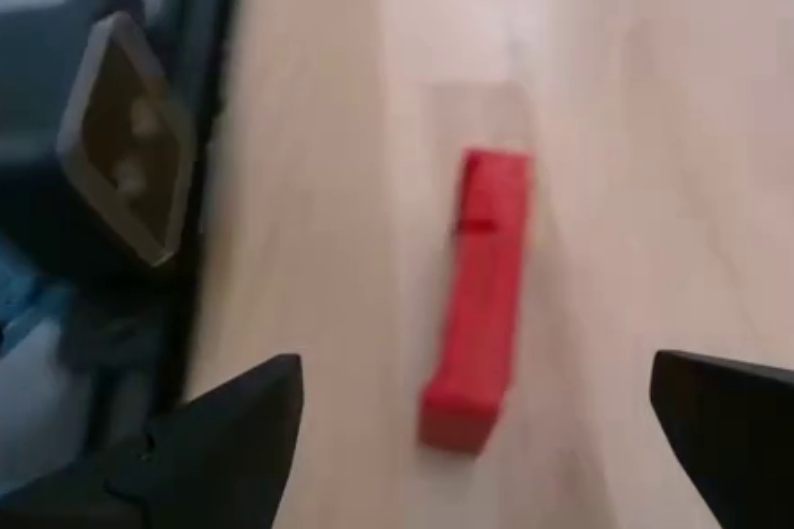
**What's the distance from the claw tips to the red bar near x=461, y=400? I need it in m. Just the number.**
0.006

